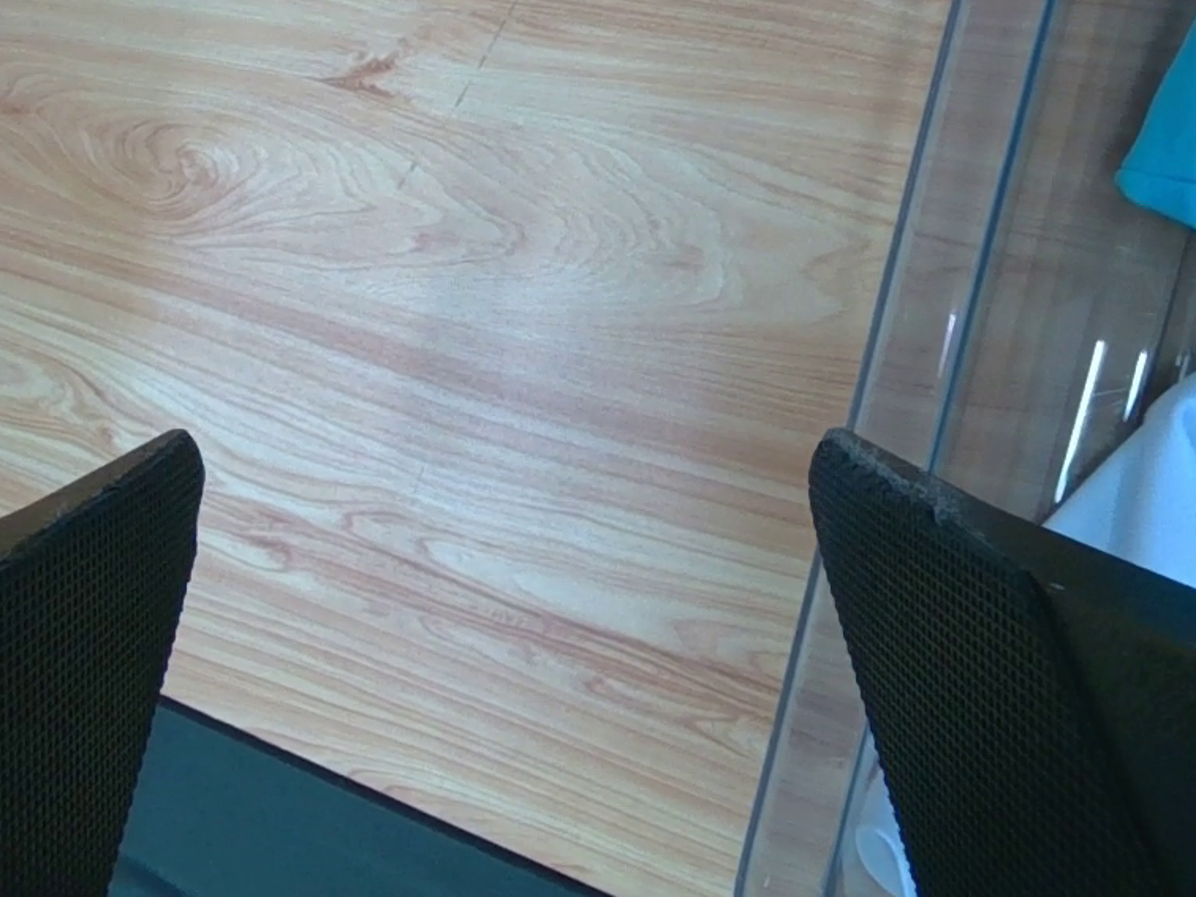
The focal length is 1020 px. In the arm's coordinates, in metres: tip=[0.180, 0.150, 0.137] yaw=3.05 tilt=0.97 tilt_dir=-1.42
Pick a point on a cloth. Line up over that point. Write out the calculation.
Cloth: at (1185, 503)
Spot straight below the gripper: (675, 408)
Offset right in the picture ~ 0.109 m
Offset up in the picture ~ -0.017 m
Picture right, in the arm's axes = (cos(yaw), sin(yaw)) = (cos(3.05), sin(3.05)) = (-0.996, 0.091)
Picture up, in the arm's axes = (-sin(yaw), cos(yaw)) = (-0.091, -0.996)
Move = offset right * picture right + offset up * picture up = 0.109 * (-0.996, 0.091) + (-0.017) * (-0.091, -0.996) = (-0.107, 0.027) m
Target = tip + move = (0.180, 0.150) + (-0.107, 0.027) = (0.073, 0.177) m
Length of the move = sqrt((-0.107)**2 + 0.027**2) = 0.110 m
Lined up before the move (within 0.02 m)? 0.110 >= 0.02, so no
